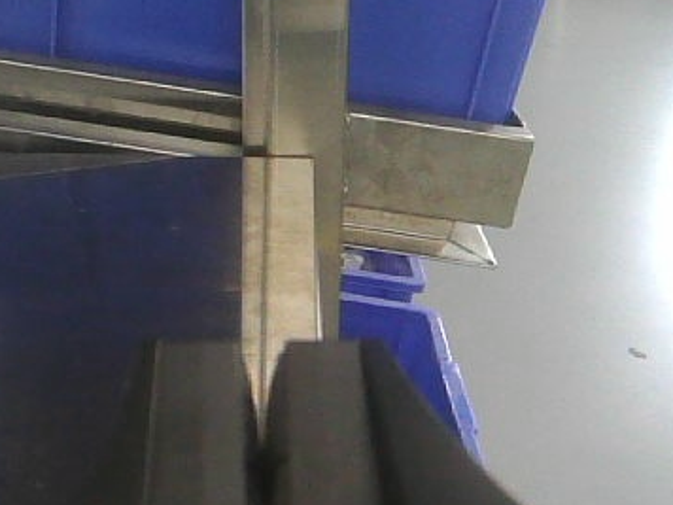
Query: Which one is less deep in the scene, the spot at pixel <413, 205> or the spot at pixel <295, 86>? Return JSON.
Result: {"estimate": "spot at pixel <295, 86>"}
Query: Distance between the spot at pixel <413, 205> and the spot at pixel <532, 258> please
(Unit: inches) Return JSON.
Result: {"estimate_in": 60}
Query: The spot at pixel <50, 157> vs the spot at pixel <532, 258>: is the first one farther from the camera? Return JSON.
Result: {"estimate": false}
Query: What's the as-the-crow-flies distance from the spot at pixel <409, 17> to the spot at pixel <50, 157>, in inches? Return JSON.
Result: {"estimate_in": 10}
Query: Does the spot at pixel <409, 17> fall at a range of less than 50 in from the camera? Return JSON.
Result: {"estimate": true}
